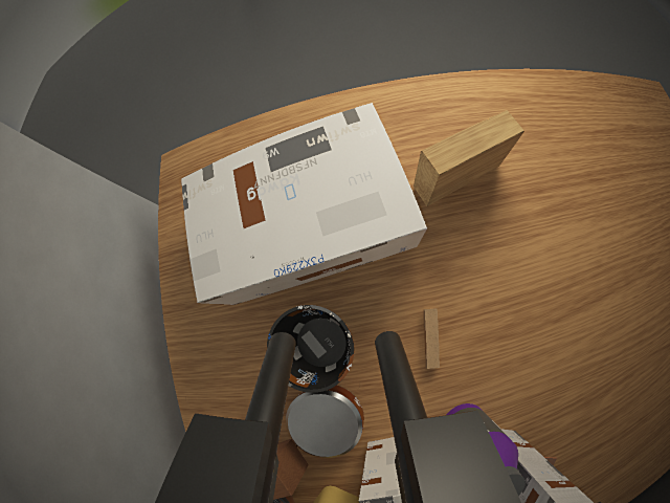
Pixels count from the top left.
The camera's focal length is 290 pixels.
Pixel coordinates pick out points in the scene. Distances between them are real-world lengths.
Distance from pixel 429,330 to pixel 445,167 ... 7 inches
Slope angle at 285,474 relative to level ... 89 deg
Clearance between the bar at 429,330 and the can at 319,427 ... 3 inches
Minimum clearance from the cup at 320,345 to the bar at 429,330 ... 3 inches
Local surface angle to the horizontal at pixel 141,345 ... 90 deg
